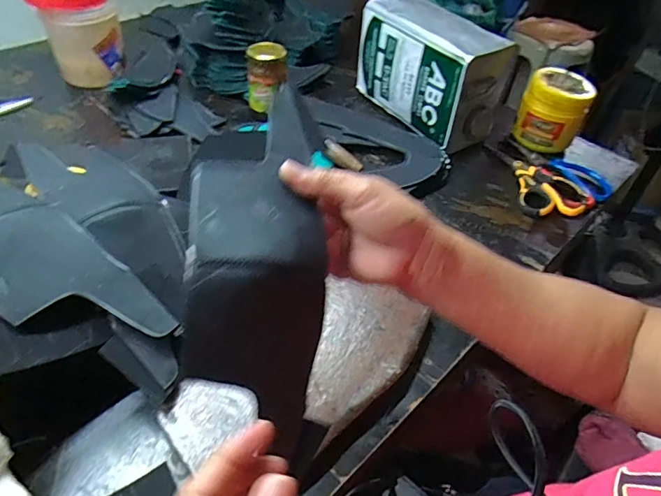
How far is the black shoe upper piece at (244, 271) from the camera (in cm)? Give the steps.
Opposite edges: (291, 85), (271, 453)
Actual size across the view ≈ 25.9 cm
Size in pixels = √((291 − 271)² + (453 − 85)²) = 369 px
Focal length ≈ 470 px
Depth = focal length × actual size / size in pixels = 470 × 25.9 / 369 = 33.0 cm
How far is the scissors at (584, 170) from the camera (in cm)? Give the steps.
Opposite edges: (507, 136), (611, 194)
Actual size across the view ≈ 18.0 cm
Size in pixels = √((611 − 507)² + (194 − 136)²) = 119 px
Depth = focal length × actual size / size in pixels = 470 × 18.0 / 119 = 71.1 cm
